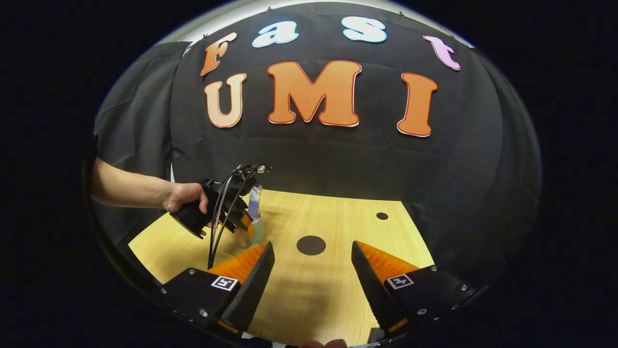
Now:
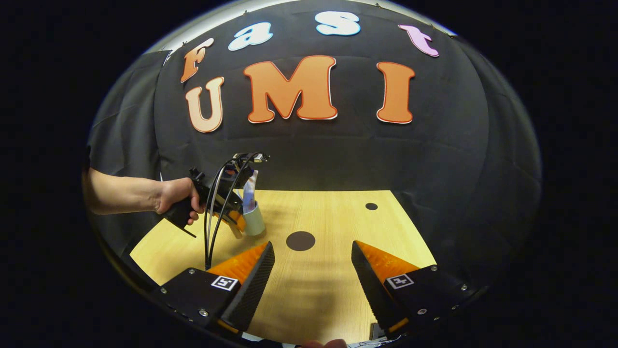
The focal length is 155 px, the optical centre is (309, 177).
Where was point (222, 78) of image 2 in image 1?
[244, 75]
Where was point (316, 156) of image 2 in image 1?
[333, 162]
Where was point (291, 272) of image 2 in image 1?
[299, 275]
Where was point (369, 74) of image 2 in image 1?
[392, 84]
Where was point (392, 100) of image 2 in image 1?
[413, 112]
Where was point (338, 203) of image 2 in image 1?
[350, 211]
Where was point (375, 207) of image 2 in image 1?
[386, 216]
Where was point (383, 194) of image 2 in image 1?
[394, 205]
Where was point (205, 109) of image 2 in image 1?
[224, 104]
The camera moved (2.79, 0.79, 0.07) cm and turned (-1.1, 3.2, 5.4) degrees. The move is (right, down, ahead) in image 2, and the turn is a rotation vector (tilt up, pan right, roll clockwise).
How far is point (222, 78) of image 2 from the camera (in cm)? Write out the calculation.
Match in image 1: (244, 75)
Lens distortion: too large to triangulate
Depth ≈ 47.9 cm
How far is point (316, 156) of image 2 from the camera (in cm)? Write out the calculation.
Match in image 1: (333, 162)
Lens distortion: small
Without the rotation = (333, 162) rotated by (1.1, -3.2, -5.4) degrees = (323, 157)
Shift in x = 323 - 316 = 7 px, too small to triangulate
Depth ≈ 64.9 cm
